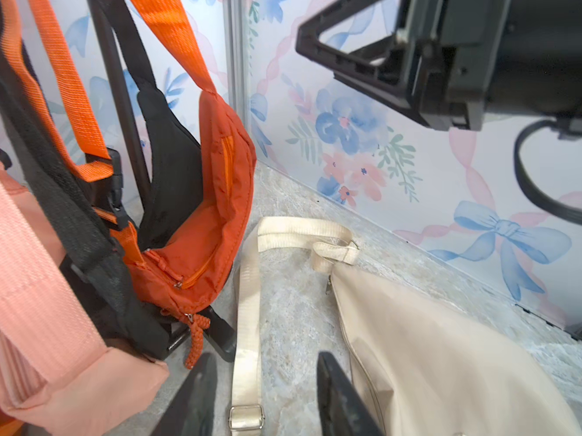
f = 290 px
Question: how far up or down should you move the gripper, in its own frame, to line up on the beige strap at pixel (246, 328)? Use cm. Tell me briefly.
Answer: Go 23.3 cm down.

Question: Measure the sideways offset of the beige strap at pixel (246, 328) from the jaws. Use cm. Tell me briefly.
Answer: Should be 2.7 cm left.

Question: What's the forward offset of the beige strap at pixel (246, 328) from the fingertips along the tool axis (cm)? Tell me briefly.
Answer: Close to 21.0 cm.

